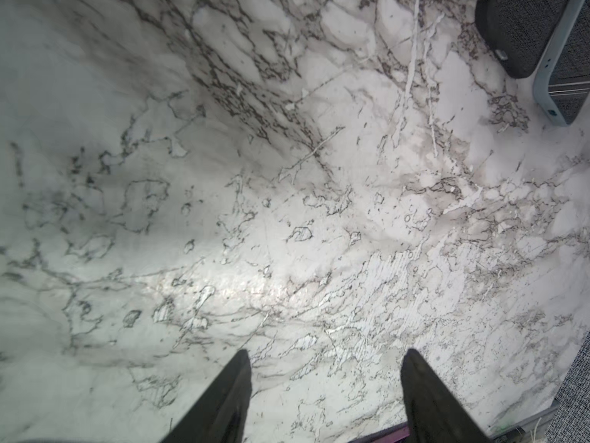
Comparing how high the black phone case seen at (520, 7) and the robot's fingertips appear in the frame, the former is higher.
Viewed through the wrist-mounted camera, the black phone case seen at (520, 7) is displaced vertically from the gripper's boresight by 12.7 cm up.
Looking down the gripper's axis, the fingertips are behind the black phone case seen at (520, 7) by 14.6 cm.
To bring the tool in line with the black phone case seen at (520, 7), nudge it right.
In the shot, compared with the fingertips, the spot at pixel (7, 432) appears lower.
